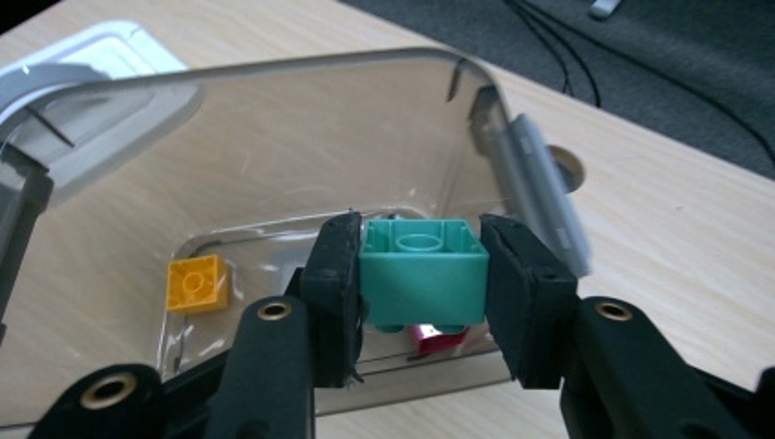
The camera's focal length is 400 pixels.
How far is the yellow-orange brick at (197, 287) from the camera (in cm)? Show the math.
Real span ~ 3.5 cm
Opposite edges: (193, 259), (201, 311)
Apparent span = sqrt((201 - 193)**2 + (311 - 259)**2) = 53 px
Depth = focal length * real span / apparent span = 400 * 3.5 / 53 = 26.4 cm
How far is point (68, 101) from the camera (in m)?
0.195
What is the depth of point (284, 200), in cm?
29.7
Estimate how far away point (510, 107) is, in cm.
36.0
